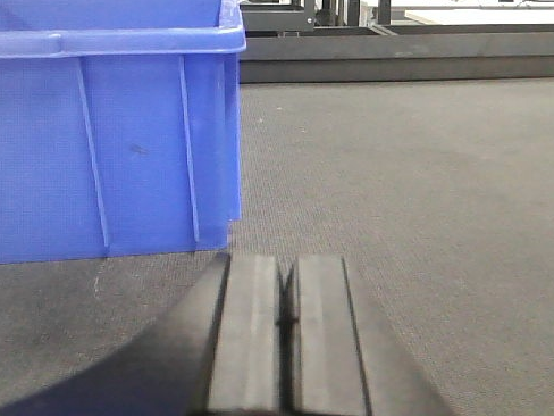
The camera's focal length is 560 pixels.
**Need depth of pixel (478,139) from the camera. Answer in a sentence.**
I'd estimate 0.705 meters.

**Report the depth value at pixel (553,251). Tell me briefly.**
Close to 0.440 meters.

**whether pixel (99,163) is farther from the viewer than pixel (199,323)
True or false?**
true

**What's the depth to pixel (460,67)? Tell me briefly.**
Maybe 1.051 meters.

